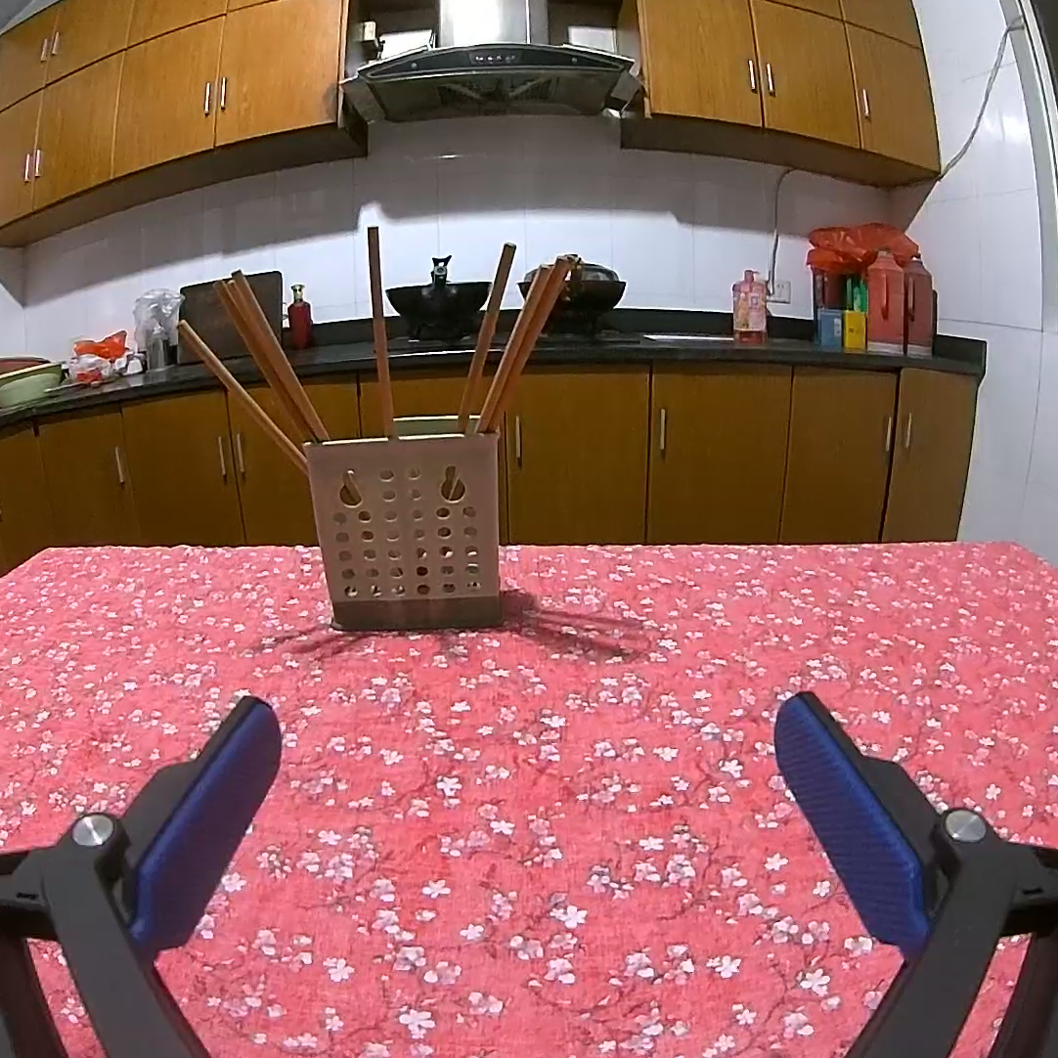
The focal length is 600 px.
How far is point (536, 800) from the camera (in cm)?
27.3
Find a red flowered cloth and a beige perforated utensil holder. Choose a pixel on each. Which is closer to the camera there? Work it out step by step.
Red flowered cloth: pixel (529, 906), depth ≈ 21.3 cm
Beige perforated utensil holder: pixel (410, 505), depth ≈ 40.0 cm
Depths: 21.3 < 40.0
Closer to the camera: red flowered cloth
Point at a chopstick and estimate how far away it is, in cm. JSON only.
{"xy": [545, 292], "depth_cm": 33.3}
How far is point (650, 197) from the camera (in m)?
1.849
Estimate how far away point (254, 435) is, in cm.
149.5
